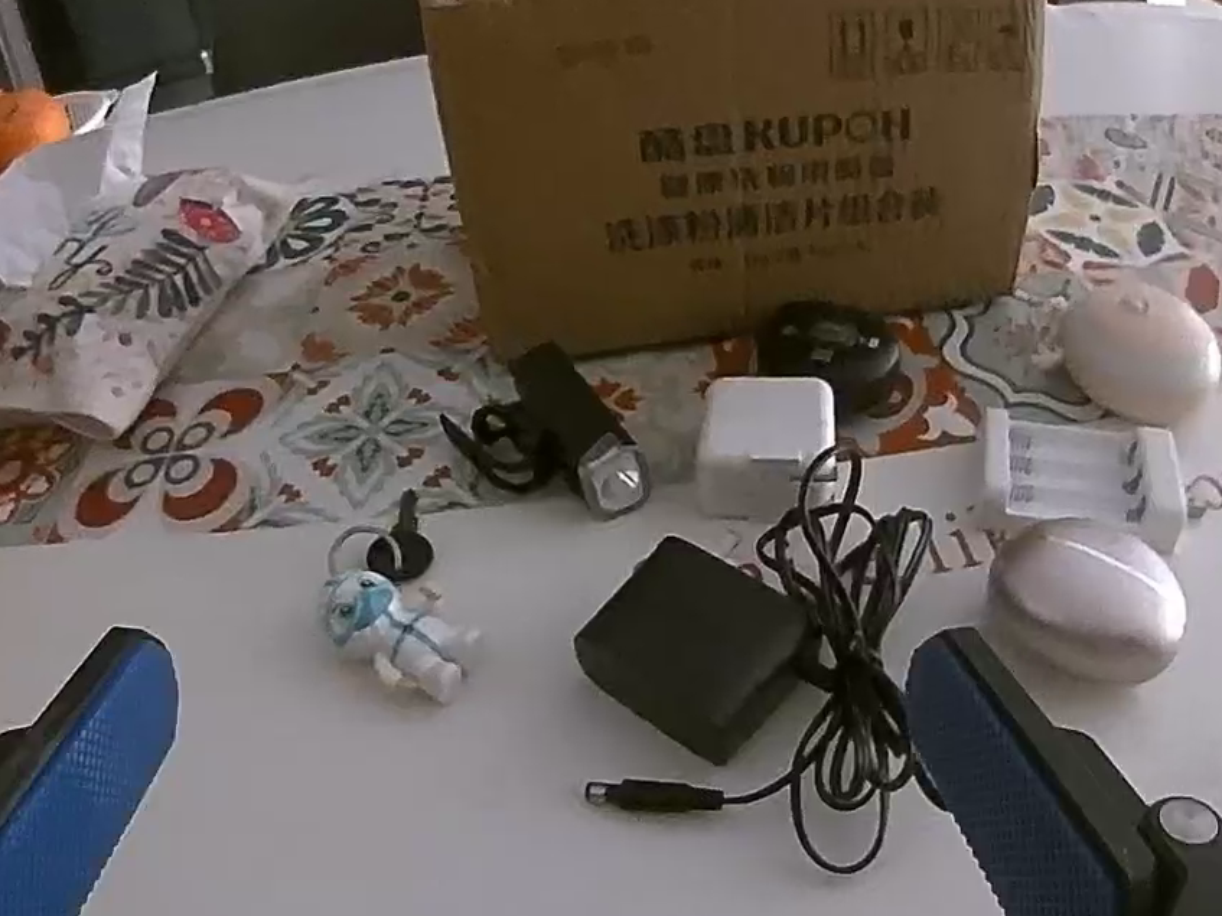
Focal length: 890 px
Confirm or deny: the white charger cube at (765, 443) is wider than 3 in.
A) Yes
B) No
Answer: B
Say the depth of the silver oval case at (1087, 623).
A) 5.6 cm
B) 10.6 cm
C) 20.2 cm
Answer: C
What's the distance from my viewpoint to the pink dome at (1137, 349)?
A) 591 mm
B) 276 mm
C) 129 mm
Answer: B
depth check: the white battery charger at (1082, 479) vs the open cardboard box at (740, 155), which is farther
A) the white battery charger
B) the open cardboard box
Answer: B
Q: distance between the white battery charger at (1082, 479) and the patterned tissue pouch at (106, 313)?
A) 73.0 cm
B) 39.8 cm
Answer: B
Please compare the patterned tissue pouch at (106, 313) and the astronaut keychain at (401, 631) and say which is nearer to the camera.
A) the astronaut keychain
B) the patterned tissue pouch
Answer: A
